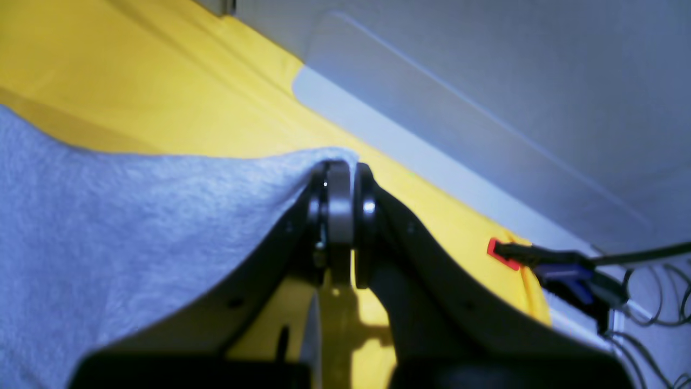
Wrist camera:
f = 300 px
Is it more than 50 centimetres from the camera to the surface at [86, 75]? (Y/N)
N
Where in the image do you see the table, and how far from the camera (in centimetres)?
[134, 70], 34.5 centimetres
